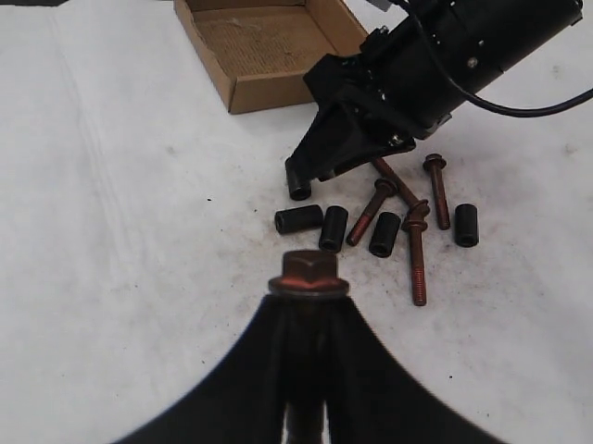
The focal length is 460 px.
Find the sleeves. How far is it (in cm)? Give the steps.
Position in the image: (298, 220)
Endpoints: (275, 224), (322, 215)
Size in pixels = √((322 - 275)² + (224 - 215)²) = 48 px
Physical size ≈ 3.6 cm
Depth = focal length × physical size / size in pixels = 460 × 3.6 / 48 = 34.5 cm
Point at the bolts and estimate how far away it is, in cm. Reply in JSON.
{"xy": [417, 249], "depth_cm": 35.4}
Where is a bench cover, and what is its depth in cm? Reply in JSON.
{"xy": [121, 232], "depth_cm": 31.0}
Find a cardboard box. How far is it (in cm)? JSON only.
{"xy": [277, 91], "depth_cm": 40.2}
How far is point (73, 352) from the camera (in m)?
0.260
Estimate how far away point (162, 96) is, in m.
0.395
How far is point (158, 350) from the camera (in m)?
0.271
